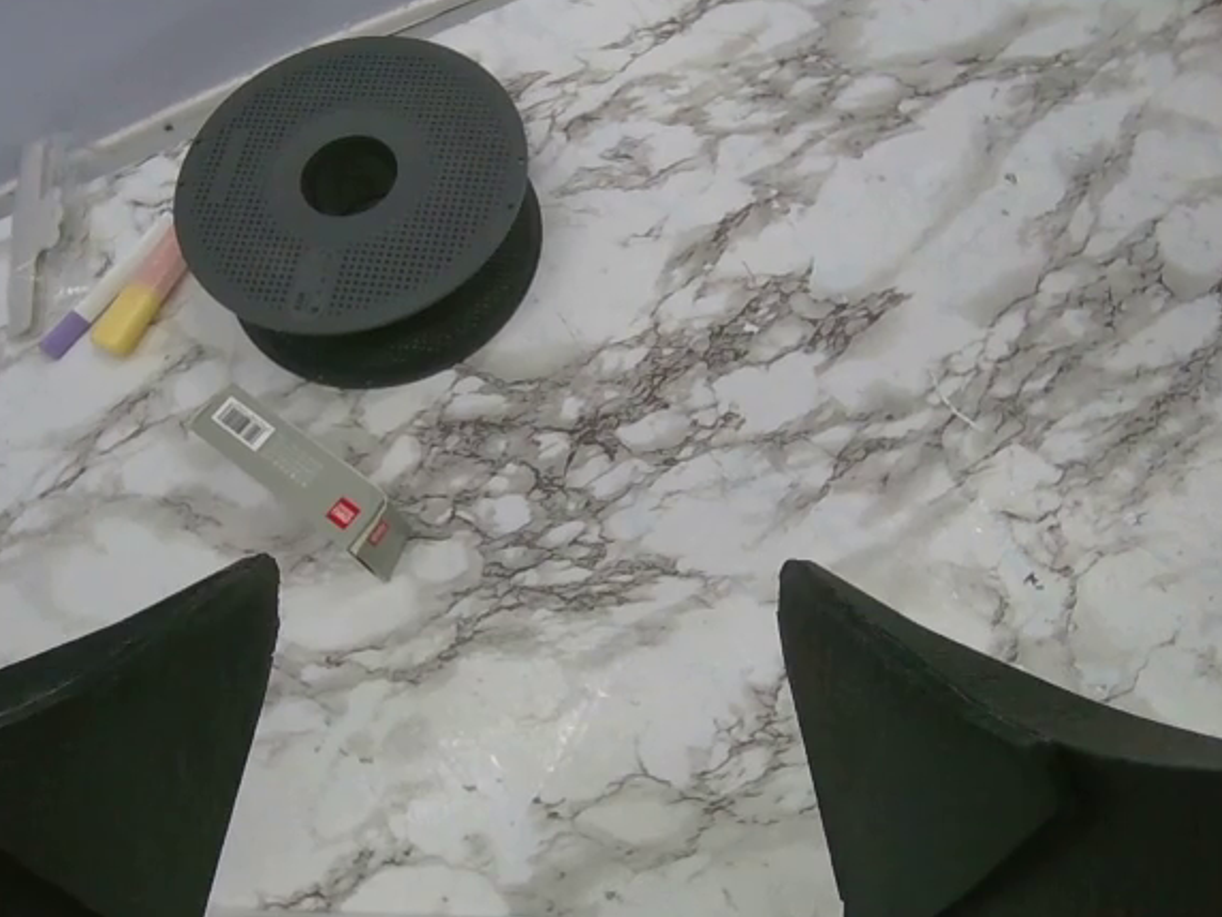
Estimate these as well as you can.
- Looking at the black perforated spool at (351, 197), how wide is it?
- 7.5 inches
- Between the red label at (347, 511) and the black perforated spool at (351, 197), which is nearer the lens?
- the red label
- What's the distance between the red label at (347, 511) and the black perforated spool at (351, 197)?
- 7.8 inches
